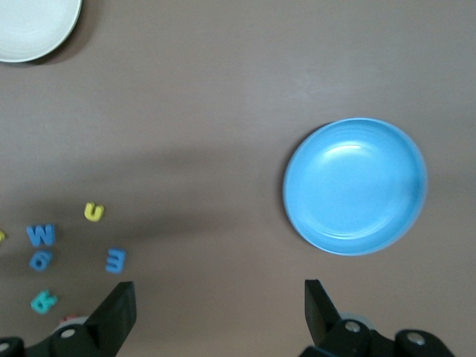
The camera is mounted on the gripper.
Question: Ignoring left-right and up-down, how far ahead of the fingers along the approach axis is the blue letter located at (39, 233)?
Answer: about 26.7 centimetres

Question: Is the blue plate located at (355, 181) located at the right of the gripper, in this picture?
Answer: yes

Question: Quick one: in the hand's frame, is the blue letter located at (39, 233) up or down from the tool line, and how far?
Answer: down by 5.3 centimetres

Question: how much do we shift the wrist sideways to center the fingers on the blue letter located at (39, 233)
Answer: left by 29.1 centimetres

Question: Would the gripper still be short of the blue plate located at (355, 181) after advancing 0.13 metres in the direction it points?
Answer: yes

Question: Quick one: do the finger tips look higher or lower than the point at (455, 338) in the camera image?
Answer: higher

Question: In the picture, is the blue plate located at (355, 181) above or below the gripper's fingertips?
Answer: above

